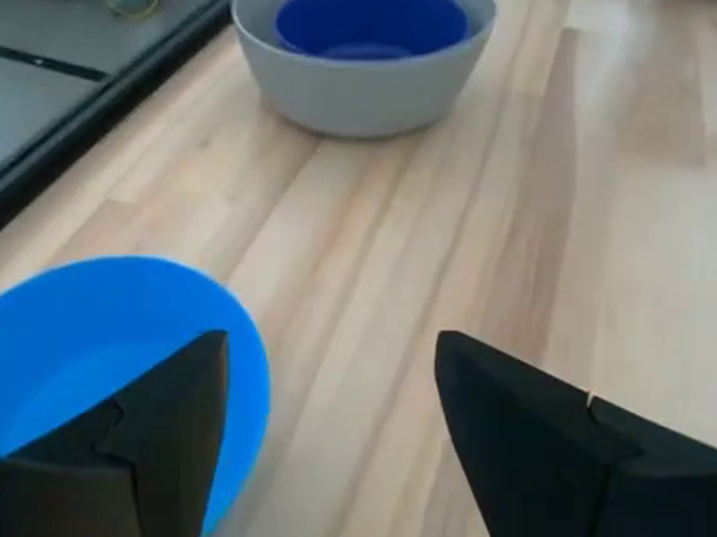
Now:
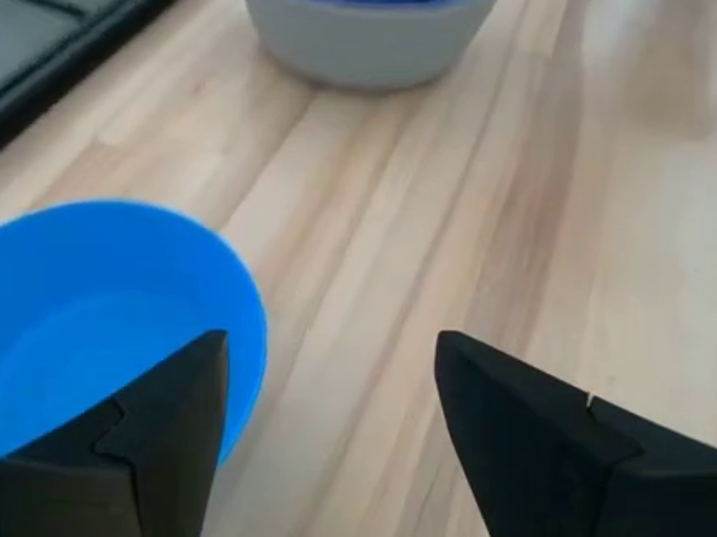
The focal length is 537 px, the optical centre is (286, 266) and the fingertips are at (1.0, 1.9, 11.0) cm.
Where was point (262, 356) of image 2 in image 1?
[265, 401]
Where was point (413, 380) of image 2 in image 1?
[423, 414]
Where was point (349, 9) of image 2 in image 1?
[343, 65]
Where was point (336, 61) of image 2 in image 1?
[333, 116]
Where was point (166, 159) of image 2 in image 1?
[176, 211]
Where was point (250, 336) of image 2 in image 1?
[252, 380]
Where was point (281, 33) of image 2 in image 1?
[282, 90]
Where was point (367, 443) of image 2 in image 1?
[377, 485]
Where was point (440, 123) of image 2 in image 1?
[438, 165]
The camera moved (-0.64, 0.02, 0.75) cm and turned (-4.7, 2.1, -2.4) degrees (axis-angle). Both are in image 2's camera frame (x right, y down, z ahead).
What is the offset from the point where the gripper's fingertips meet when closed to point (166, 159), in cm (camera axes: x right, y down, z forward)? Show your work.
Match in image 1: (176, 211)
Lens distortion: small, but the parallax is too slight for a reliable depth
Estimated depth ≈ 28.0 cm
Right of the camera = (x - centre x) × depth / focal length = (166 - 286) × 28.0 / 537 = -6.3 cm
Down from the camera = (y - centre y) × depth / focal length = (159 - 266) × 28.0 / 537 = -5.6 cm
From the fingertips = (right, down, depth) - fingertips = (-6.3, -5.6, 28.0) - (1.0, 1.9, 11.0) = (-7.3, -7.5, 17.0) cm
If I closed now, would that point be between the fingertips? no
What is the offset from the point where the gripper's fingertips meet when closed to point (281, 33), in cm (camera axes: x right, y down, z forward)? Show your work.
Match in image 1: (282, 90)
Lens distortion: small
Corrected for the turn = (282, 90) rotated by (4.7, -2.1, 2.4) degrees = (270, 39)
Shift in x = 270 - 281 = -11 px
Pixels from centre = 270 - 286 = -16 px
Depth = (focal length × move right - pixels from centre × move ahead) / shift = (537 × (-0.64) - (-16) × 0.75) / (-11) = (-343.68 - (-12)) / (-11) = -331.68 / (-11) = 30.2 cm
Right of the camera = (x - centre x) × depth / focal length = (281 - 286) × 30.2 / 537 = -0.3 cm
Down from the camera = (y - centre y) × depth / focal length = (33 - 266) × 30.2 / 537 = -13.1 cm
From the fingertips = (right, down, depth) - fingertips = (-0.3, -13.1, 30.2) - (1.0, 1.9, 11.0) = (-1.3, -15.0, 19.2) cm
If I closed now, would that point be between the fingertips? no
